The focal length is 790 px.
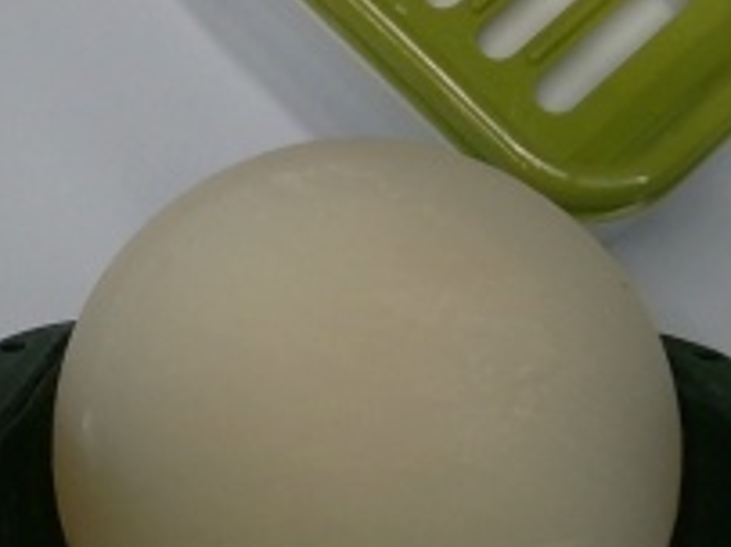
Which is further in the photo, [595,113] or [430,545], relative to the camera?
[595,113]

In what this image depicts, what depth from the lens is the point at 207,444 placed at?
0.07 m

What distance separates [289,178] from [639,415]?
42 mm

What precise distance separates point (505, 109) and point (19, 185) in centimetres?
11.2

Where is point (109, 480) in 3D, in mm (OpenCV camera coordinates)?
(-25, 20, 73)

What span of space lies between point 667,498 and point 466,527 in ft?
0.08

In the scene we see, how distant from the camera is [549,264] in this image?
0.08 metres

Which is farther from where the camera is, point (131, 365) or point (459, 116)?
point (459, 116)

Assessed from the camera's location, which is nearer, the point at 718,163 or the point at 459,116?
the point at 459,116

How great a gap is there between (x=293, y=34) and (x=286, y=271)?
125 millimetres

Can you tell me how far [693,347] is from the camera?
9.6cm

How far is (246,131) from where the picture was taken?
0.590ft

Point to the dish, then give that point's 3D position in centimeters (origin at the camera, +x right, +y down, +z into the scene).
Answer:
(588, 8), at (4.8, -5.7, 17.9)

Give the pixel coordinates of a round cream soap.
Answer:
(369,440)

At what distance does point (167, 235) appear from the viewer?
7.8 centimetres

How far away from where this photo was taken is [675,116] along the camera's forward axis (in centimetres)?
15.1

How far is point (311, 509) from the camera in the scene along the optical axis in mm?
70

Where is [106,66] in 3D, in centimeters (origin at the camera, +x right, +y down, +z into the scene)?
(-6.2, -5.0, 18.4)

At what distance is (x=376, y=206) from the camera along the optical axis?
77mm
